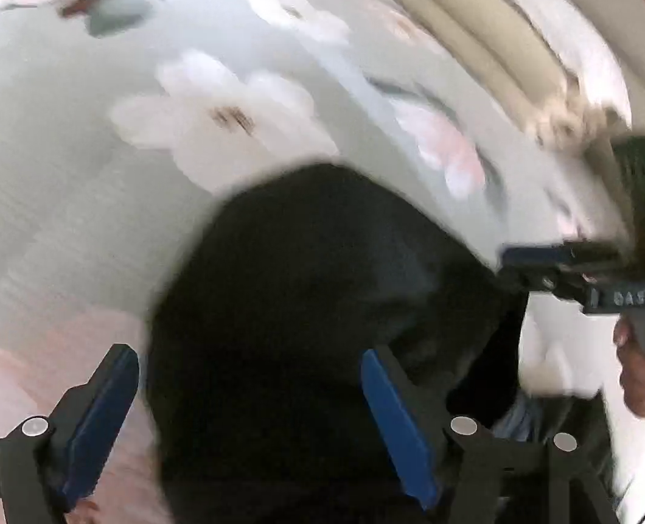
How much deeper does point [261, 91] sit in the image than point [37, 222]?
About 16 centimetres.
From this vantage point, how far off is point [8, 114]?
About 20 centimetres.
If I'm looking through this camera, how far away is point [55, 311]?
About 17 centimetres.
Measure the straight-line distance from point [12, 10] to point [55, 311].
About 39 centimetres.
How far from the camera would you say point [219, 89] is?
About 32 centimetres.
